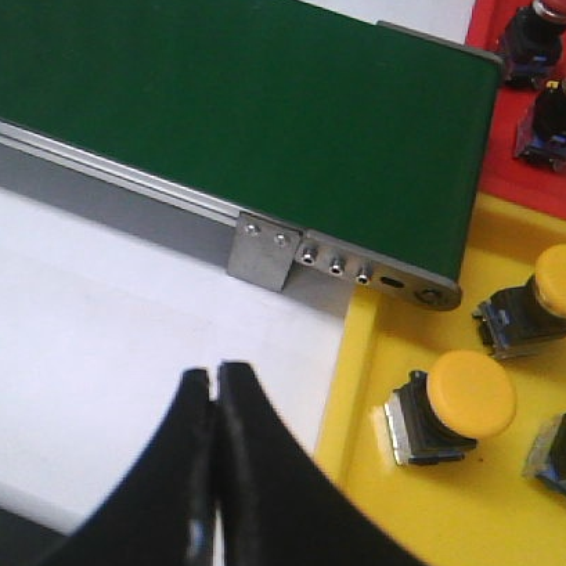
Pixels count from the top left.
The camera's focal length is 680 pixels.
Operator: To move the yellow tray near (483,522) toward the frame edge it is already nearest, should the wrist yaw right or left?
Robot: left
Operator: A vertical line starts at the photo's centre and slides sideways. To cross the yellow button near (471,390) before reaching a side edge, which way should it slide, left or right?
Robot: right
